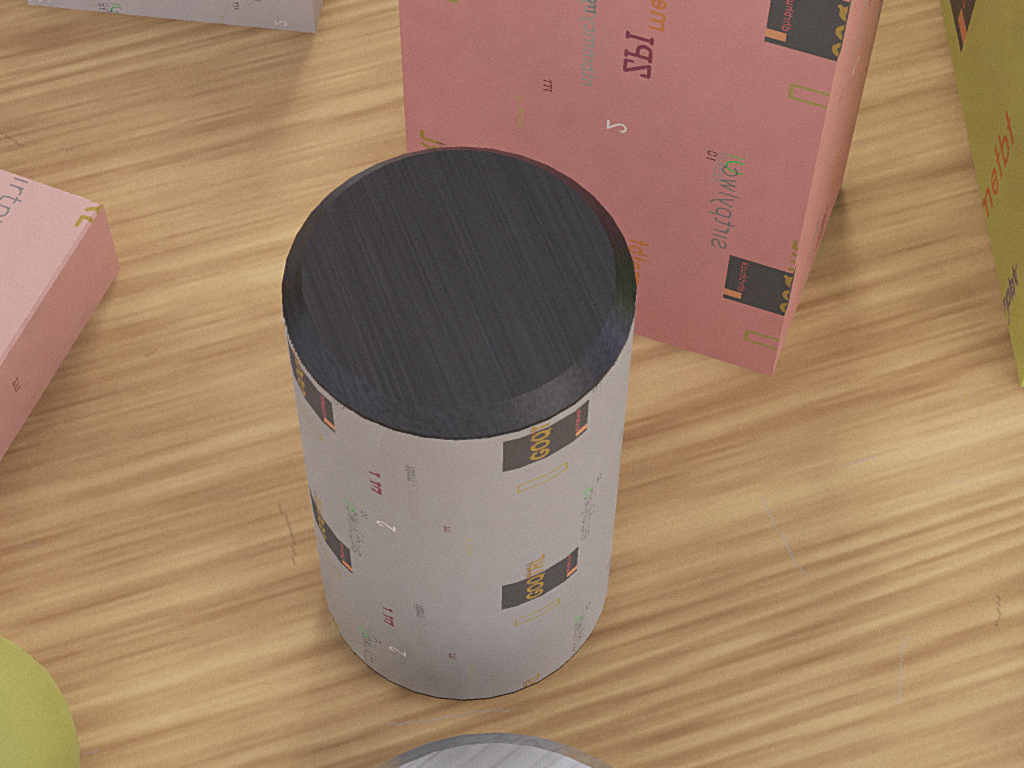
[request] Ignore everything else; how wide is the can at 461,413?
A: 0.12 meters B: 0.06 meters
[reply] B
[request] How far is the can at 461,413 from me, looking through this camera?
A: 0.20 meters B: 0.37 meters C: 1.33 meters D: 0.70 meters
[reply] B
